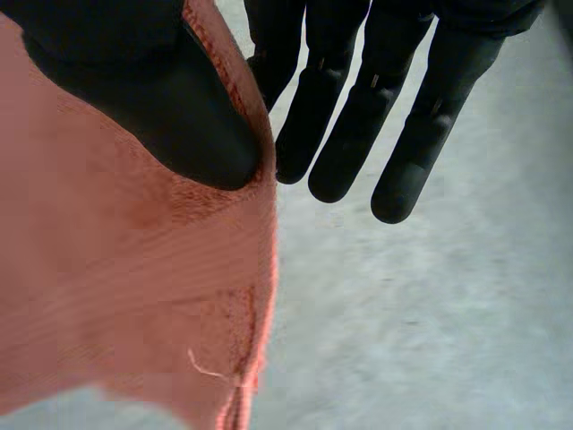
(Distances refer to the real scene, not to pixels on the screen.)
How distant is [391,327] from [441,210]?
10.95 inches

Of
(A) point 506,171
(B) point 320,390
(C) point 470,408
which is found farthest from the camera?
(A) point 506,171

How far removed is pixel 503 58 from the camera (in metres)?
0.920

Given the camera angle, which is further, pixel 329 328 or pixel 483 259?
pixel 483 259

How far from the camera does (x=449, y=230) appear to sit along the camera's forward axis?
0.768 metres

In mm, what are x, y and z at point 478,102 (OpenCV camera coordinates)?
(479, -269, 860)

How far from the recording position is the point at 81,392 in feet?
1.543

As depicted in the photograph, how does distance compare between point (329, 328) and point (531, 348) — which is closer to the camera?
point (329, 328)

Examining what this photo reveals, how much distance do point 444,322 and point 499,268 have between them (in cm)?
21.0

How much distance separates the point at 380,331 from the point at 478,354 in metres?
0.262

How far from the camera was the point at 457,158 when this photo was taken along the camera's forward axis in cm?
80.8

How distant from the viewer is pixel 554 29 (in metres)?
1.021

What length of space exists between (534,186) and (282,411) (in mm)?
826

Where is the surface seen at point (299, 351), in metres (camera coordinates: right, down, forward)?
(0.027, 0.237, 0.598)

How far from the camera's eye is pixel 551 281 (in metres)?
0.875

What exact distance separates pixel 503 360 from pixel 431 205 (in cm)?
38.6

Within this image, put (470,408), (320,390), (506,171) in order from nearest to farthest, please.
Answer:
(320,390)
(470,408)
(506,171)

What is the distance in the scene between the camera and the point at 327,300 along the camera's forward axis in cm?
63.1

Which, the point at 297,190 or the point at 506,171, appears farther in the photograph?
the point at 506,171

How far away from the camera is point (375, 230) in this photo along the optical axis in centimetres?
69.3

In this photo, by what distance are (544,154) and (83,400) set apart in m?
1.147

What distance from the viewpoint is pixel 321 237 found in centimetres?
64.4

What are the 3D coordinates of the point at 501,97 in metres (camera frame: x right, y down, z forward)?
(0.560, -0.295, 0.896)
